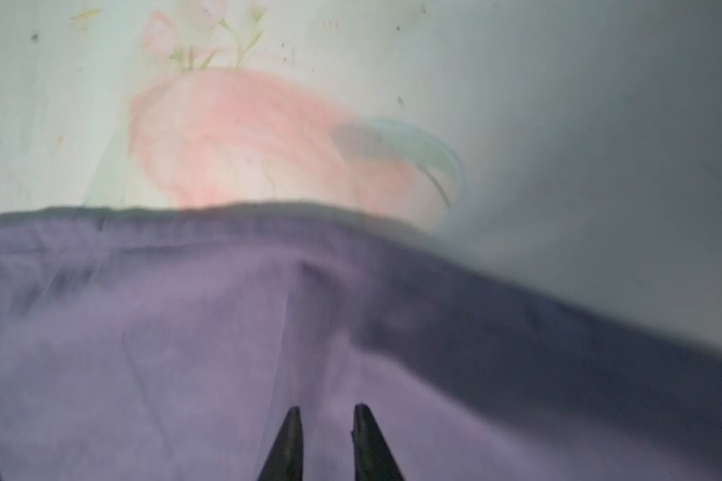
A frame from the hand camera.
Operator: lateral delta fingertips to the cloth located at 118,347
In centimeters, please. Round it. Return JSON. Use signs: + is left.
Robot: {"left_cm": 12}
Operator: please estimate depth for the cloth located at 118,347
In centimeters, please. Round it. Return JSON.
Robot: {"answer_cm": 18}
